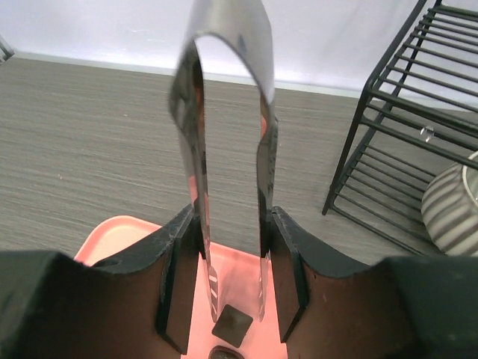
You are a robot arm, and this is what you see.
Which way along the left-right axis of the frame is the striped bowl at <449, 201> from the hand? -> right
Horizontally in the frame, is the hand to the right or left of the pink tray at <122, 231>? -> right
